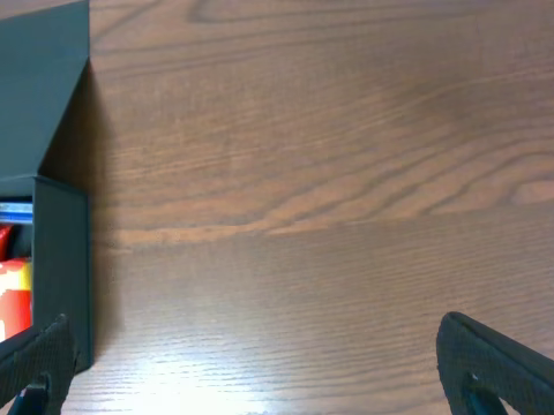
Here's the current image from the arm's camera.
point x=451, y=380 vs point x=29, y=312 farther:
point x=29, y=312
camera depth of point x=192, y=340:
354 mm
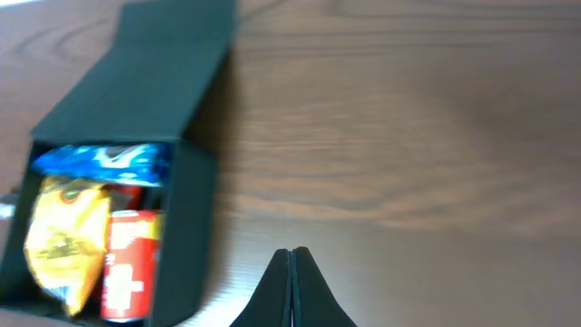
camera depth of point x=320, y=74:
345 mm
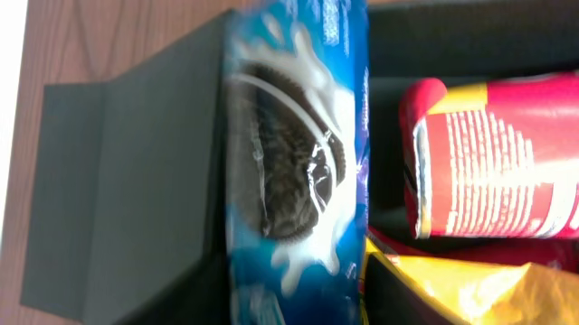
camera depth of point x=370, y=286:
78 mm
